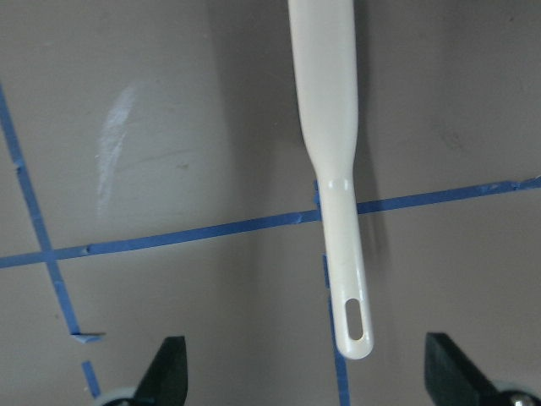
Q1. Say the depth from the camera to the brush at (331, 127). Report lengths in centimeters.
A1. 25.3 centimeters

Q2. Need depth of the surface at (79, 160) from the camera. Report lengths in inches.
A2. 12.5 inches

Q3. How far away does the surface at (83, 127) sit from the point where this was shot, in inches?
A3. 12.2 inches

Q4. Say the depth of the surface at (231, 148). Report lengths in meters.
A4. 0.314 meters

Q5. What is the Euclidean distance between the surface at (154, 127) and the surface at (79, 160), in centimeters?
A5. 6.8 centimeters

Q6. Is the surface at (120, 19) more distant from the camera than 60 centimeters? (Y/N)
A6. N

